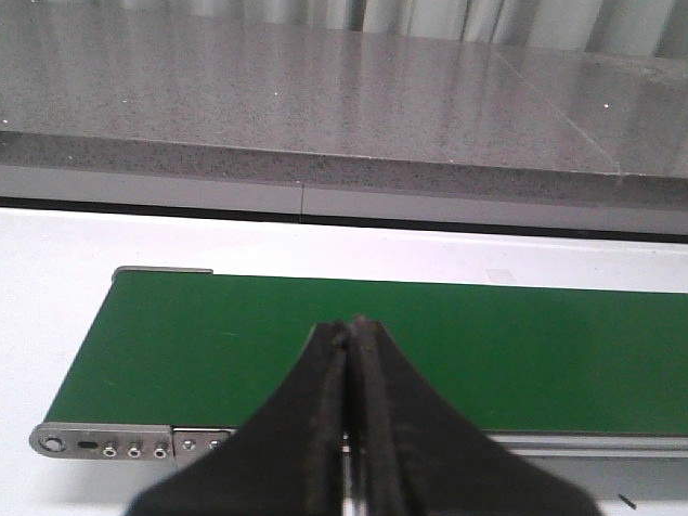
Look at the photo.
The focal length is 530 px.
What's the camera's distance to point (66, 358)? Point (66, 358) sits about 447 mm away.
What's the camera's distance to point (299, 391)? Point (299, 391) sits about 88 mm away.
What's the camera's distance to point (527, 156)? Point (527, 156) sits about 642 mm away.
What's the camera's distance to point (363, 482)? Point (363, 482) sits about 87 mm away.
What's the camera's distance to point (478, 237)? Point (478, 237) sits about 662 mm away.
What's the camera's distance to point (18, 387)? Point (18, 387) sits about 420 mm away.
